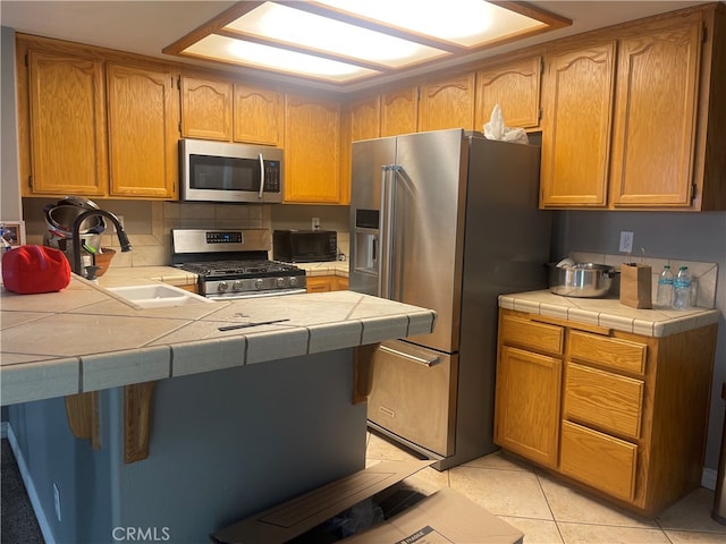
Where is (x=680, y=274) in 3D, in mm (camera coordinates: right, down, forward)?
(1567, 14, 2709)

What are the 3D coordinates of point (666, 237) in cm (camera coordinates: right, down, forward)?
(157, -18, 283)

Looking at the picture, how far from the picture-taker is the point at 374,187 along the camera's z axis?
10.6 ft

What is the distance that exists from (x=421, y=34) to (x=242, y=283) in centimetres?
184

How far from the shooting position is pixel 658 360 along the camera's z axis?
2.32 metres

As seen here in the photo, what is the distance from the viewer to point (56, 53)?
3.12 meters

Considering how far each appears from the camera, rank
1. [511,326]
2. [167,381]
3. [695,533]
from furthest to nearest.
[511,326] > [695,533] > [167,381]

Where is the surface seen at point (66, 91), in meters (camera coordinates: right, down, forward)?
(-1.72, -1.05, 3.17)

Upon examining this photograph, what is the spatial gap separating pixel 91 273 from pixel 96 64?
147 centimetres

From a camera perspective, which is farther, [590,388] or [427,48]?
[427,48]

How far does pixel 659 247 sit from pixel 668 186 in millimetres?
481

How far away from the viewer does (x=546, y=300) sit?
2.79 m

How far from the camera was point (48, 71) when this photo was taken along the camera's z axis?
3.11 meters

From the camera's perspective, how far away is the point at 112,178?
133 inches

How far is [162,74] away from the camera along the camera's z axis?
3.48m

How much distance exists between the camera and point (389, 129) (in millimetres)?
3900

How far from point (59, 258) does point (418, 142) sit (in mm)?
1848

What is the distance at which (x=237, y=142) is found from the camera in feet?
12.5

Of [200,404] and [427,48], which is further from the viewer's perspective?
[427,48]

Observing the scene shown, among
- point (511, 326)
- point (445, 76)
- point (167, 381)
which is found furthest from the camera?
point (445, 76)

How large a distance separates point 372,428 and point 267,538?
7.02 ft

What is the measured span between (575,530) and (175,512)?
5.94 feet
